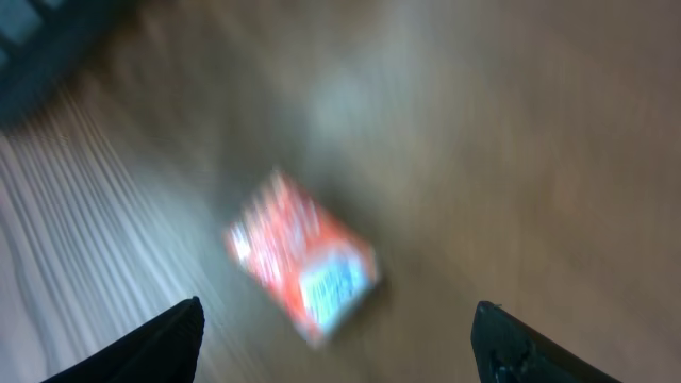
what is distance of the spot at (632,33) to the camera 0.192 meters.
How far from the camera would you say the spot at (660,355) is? 0.162 meters.
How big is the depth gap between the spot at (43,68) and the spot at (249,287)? 0.060 meters.
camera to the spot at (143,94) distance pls 0.260 meters.
